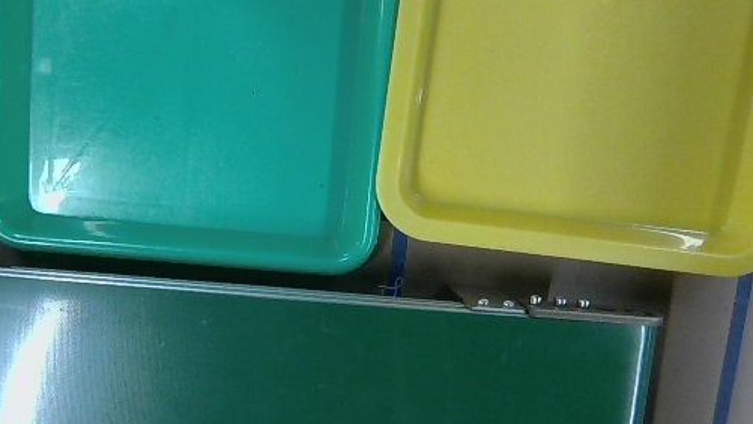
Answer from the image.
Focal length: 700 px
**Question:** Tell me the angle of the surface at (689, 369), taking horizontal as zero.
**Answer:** 0°

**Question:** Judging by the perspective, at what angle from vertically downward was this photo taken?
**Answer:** 7°

